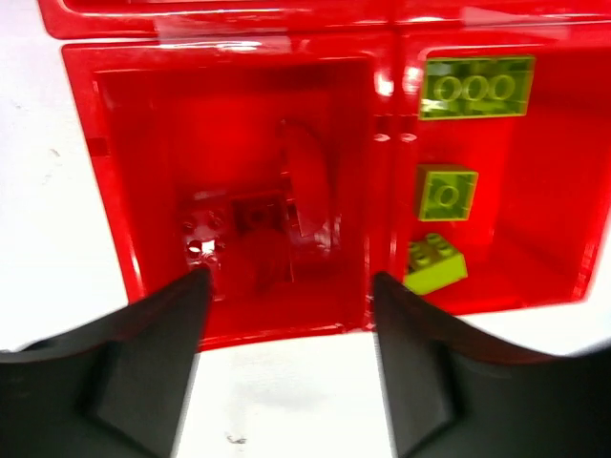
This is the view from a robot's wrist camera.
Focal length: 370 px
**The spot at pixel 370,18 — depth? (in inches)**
I'd say 5.3 in.

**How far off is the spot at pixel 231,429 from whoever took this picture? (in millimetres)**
Looks like 317 mm.

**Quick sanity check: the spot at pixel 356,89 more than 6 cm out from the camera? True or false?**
True

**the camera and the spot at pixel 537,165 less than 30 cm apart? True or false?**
True

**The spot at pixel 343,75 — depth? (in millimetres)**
170 mm, roughly.

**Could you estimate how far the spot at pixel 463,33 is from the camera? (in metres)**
0.139 m or so.

